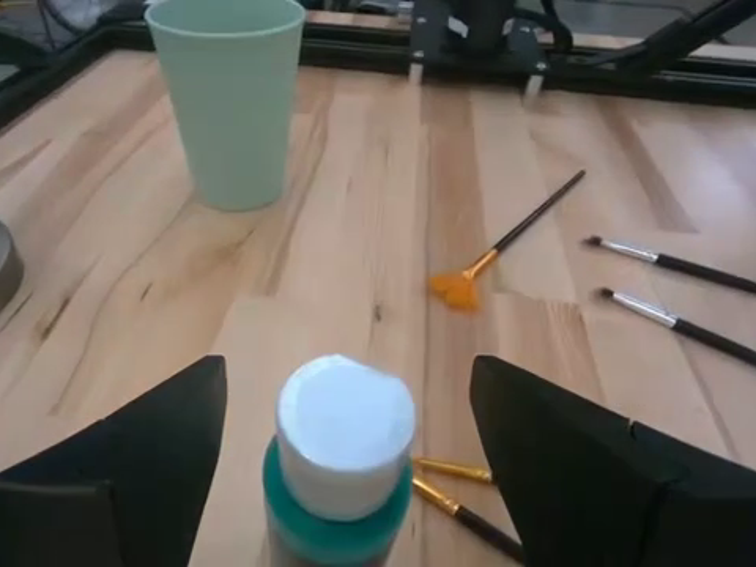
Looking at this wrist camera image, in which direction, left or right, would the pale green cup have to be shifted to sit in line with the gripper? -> right
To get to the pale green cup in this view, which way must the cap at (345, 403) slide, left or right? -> left
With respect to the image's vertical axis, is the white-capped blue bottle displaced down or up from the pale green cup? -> down
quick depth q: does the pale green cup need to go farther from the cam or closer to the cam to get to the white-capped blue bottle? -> closer
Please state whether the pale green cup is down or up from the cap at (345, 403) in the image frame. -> up
